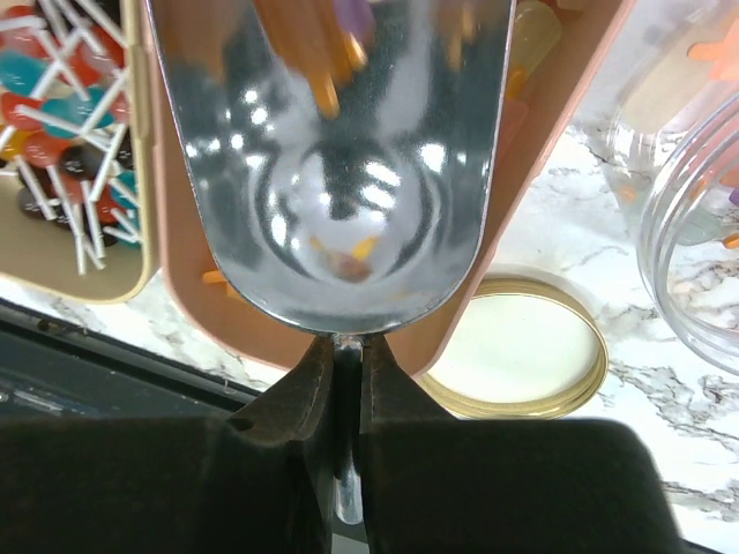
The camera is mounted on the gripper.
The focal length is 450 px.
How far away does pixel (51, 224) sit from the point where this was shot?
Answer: 19.4 centimetres.
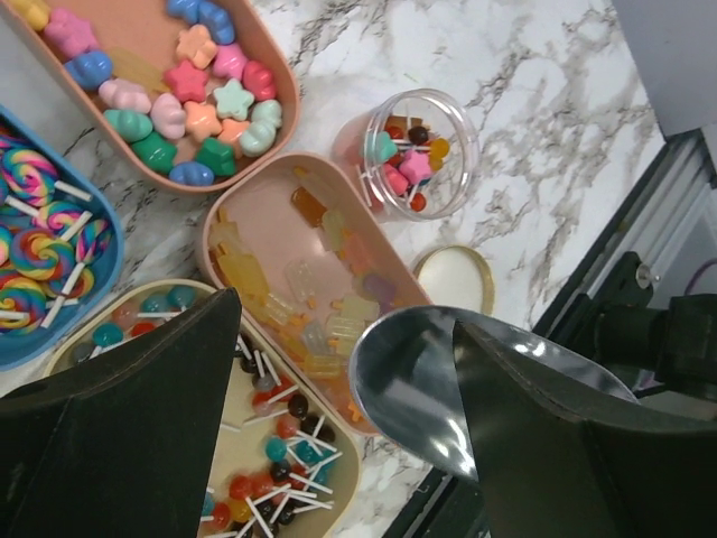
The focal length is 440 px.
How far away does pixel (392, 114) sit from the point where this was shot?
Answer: 31.4 centimetres.
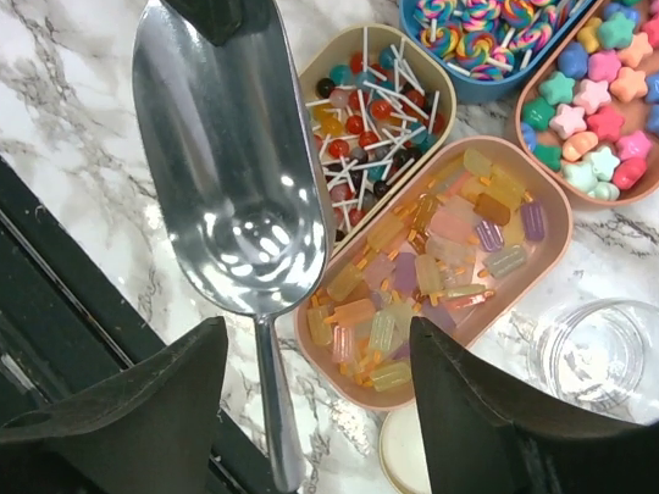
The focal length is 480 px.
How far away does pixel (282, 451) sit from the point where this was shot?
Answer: 17.0 centimetres.
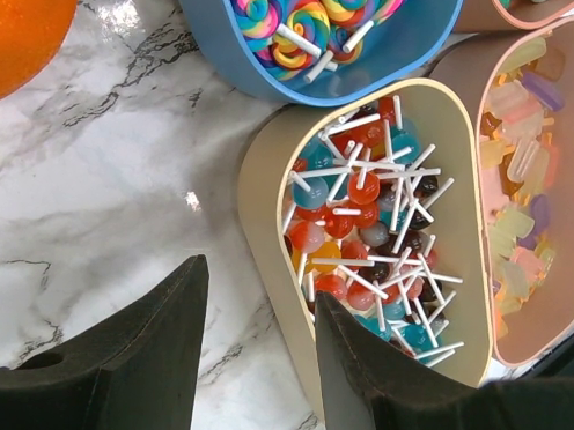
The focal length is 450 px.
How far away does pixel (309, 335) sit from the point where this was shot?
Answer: 18.5 centimetres.
